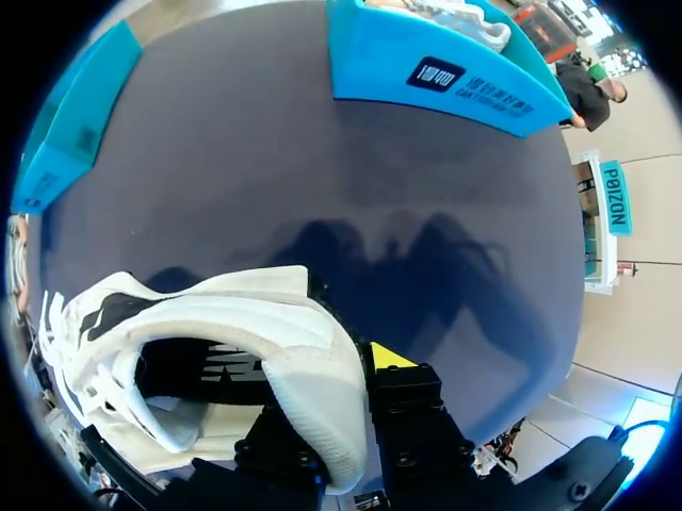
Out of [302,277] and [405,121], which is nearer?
[302,277]

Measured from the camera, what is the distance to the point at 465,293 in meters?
0.268

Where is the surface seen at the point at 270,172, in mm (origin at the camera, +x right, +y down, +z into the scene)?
(-90, -94, 212)

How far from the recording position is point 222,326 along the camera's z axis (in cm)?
6.9

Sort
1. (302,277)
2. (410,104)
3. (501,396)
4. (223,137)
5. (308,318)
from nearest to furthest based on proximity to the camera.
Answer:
(308,318)
(302,277)
(223,137)
(410,104)
(501,396)

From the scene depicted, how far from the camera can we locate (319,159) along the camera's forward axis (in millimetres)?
223

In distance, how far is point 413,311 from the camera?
0.828 ft

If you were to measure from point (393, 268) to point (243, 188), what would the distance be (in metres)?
0.185

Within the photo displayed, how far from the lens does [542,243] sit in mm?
313

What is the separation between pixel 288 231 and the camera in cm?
21.9

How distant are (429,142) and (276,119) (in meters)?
0.193

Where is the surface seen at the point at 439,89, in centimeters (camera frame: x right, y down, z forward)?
(10.3, -21.1, 20.1)

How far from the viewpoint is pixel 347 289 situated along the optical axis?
9.22 inches

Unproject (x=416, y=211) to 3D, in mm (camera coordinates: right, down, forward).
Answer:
(70, -58, 249)

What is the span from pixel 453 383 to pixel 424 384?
0.265m

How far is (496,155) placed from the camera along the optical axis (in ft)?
0.920

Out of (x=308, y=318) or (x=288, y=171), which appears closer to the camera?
(x=308, y=318)

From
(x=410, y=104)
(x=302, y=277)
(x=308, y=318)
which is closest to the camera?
(x=308, y=318)

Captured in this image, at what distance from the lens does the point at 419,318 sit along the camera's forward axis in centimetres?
25.4

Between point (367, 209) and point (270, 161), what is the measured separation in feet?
0.389

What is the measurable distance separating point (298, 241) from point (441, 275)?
0.559 ft

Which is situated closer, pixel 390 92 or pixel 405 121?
pixel 390 92

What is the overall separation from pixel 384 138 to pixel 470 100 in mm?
142
